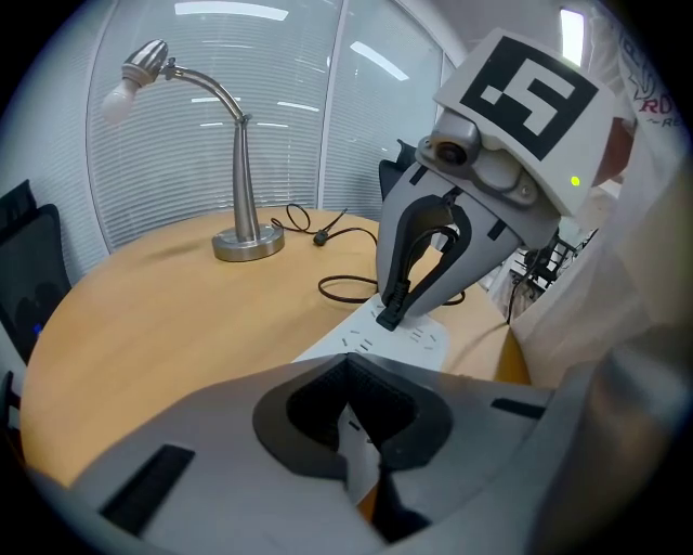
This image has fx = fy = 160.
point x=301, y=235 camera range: 38.6 cm
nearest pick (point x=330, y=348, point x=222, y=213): Point x=330, y=348
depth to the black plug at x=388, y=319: 13.2 cm
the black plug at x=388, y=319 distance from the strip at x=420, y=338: 3.3 cm
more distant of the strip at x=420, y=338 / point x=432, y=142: The strip at x=420, y=338
